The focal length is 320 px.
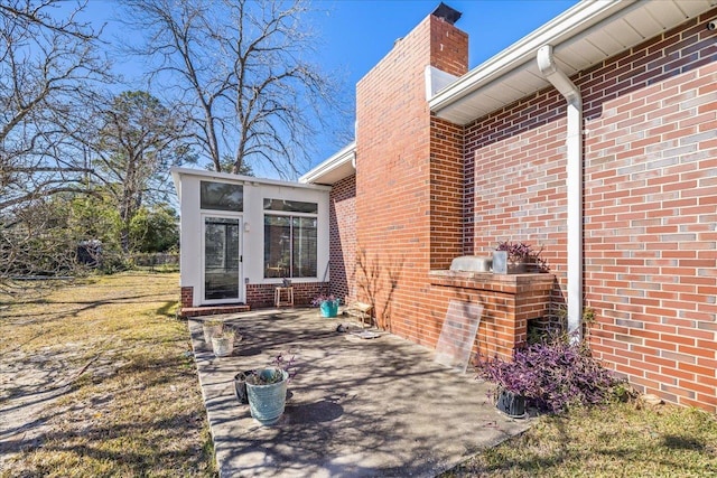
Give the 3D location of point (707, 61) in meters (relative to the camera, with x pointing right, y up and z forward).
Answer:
(2.95, 1.50, 2.70)

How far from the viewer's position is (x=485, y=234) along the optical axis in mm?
4707

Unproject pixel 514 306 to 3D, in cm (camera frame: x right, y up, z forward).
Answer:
(172, -74, 351)

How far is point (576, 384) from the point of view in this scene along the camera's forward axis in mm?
3084

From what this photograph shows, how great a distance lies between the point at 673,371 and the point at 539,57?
321 cm

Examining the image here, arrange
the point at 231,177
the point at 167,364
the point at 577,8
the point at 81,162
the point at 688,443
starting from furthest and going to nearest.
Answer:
the point at 231,177
the point at 81,162
the point at 167,364
the point at 577,8
the point at 688,443

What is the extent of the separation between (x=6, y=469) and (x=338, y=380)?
2683mm

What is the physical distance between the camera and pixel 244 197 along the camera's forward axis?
312 inches

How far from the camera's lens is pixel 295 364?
4168 millimetres

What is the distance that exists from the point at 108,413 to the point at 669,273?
17.7 ft

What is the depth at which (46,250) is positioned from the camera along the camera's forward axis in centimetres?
409

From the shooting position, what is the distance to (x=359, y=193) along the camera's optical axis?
6.80m

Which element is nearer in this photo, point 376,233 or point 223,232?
point 376,233

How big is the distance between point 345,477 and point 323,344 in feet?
9.79

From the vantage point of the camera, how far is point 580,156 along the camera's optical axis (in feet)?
11.5

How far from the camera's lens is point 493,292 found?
3773 millimetres

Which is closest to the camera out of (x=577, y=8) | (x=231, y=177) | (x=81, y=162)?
(x=577, y=8)

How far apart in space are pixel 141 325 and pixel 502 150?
739 centimetres

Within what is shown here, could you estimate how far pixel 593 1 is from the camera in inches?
113

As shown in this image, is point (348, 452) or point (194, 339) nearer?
point (348, 452)

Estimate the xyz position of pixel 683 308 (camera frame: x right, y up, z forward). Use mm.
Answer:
(2829, -604, 2777)

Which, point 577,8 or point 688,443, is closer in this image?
point 688,443

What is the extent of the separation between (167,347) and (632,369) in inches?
237
